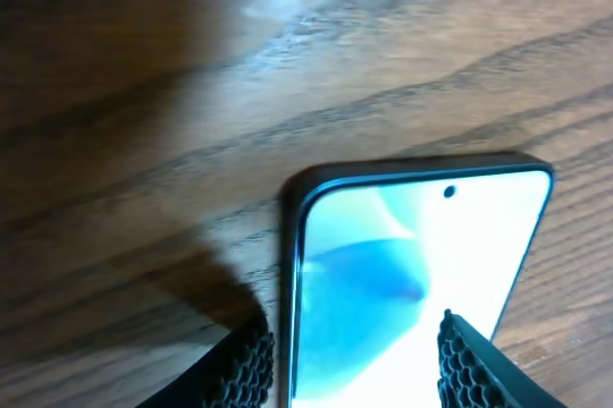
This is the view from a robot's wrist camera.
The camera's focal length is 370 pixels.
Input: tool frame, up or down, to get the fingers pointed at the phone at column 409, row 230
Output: To aim directly at the phone at column 409, row 230, the end effector must shift, in its own frame, up.
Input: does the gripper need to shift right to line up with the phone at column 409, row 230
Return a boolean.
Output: true
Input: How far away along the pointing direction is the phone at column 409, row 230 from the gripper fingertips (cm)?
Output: For the fingertips to be even with the phone at column 409, row 230, the arm must advance 0.7 cm.
